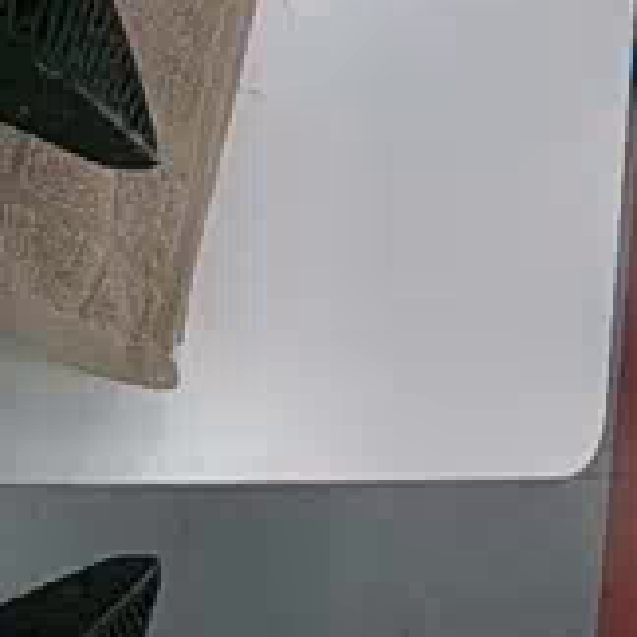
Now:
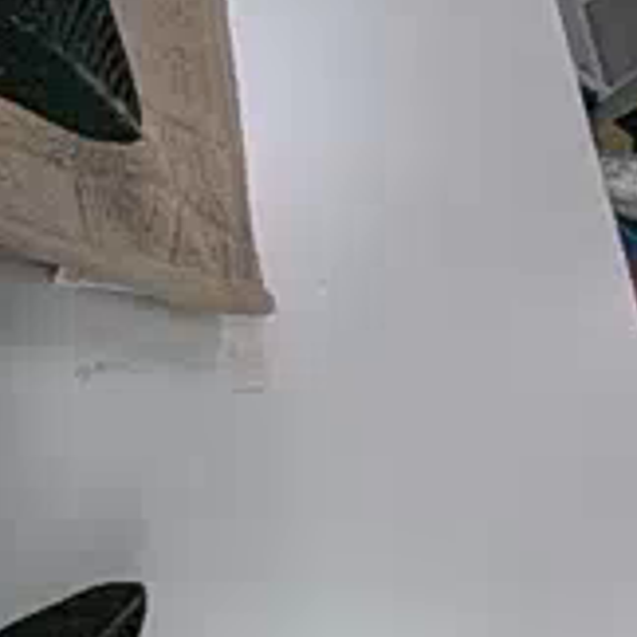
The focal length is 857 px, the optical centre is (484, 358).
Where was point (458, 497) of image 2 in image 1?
[405, 254]
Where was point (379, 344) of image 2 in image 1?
[374, 93]
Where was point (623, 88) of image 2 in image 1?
out of view
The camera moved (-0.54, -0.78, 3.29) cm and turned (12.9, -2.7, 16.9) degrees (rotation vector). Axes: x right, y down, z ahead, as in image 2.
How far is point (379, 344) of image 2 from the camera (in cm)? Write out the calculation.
Match in image 1: (374, 93)
Lens distortion: small
Corrected for the turn = (374, 93) rotated by (-12.9, 2.7, -16.9) degrees = (376, 327)
Parallax in y = 327 − 344 = -17 px
Pixels from centre = 327 − 358 = -31 px
Depth = (focal length × move down − pixels from centre × move ahead) / parallax = (857 × (-0.78) − (-31) × 3.29) / (-17) = (-668.46 − (-101.99)) / (-17) = -566.47 / (-17) = 33.3 cm
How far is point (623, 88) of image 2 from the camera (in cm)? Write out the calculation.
Match in image 1: out of view, so can't triangulate
Depth ≈ 236.7 cm
